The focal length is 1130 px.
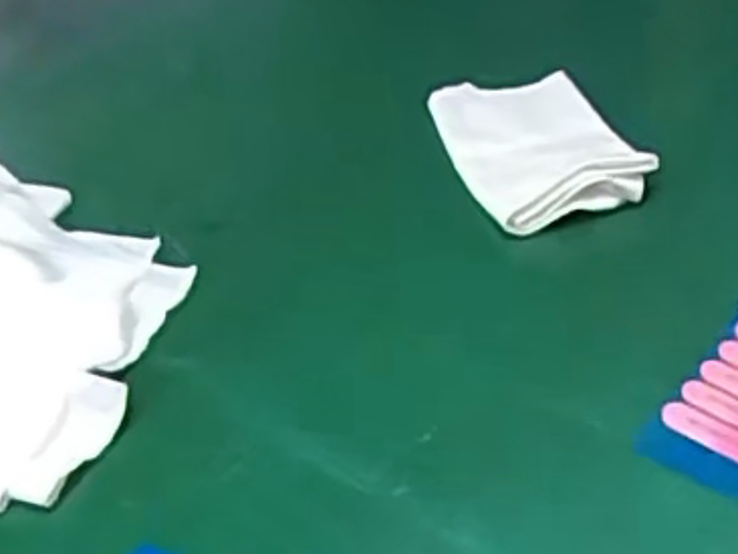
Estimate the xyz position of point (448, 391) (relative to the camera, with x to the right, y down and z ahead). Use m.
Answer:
(0.026, 0.038, 0.369)

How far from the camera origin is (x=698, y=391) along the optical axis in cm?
34.6

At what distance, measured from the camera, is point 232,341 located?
0.391 metres

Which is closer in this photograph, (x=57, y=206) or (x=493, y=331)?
(x=493, y=331)

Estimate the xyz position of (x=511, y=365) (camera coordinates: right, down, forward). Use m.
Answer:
(0.048, 0.030, 0.380)

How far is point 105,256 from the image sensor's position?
42.5 cm

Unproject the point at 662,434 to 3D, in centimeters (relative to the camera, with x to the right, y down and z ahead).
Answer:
(9.0, 4.8, 33.7)

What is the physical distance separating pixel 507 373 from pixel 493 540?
0.076m

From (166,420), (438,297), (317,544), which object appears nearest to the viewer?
(317,544)

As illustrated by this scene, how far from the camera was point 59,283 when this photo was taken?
39.8 centimetres

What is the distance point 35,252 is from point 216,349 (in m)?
0.085

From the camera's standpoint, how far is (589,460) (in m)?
0.340

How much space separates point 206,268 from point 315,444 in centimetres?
9.7

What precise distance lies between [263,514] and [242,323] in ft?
0.292

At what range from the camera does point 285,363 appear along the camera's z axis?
1.257 ft

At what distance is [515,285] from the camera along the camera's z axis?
0.409 meters

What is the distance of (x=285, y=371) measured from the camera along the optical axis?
1.245 feet

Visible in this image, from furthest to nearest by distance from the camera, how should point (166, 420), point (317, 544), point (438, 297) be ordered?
point (438, 297) → point (166, 420) → point (317, 544)

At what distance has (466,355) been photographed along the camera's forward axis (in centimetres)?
38.4

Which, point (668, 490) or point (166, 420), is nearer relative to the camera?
point (668, 490)

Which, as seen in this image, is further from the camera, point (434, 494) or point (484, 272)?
point (484, 272)

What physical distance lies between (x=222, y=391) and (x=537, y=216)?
0.133m

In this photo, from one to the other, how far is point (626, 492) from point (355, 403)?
0.091 meters
